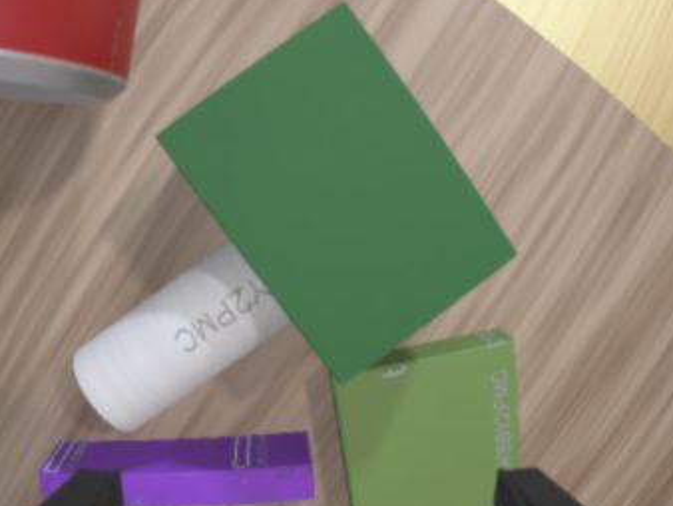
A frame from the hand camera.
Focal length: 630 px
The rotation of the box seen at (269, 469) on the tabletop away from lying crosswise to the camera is 3 degrees.
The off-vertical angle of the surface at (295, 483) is 90 degrees.
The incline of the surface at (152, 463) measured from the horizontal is 89 degrees.
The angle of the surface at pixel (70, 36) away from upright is 30 degrees.
